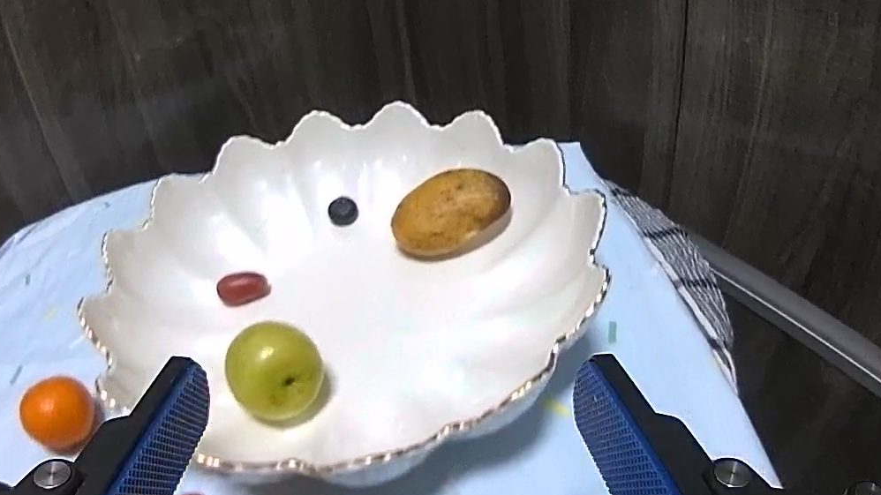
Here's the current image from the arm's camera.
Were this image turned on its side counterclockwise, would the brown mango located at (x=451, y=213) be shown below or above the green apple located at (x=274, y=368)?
above
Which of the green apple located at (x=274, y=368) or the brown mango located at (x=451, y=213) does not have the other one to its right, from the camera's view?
the brown mango
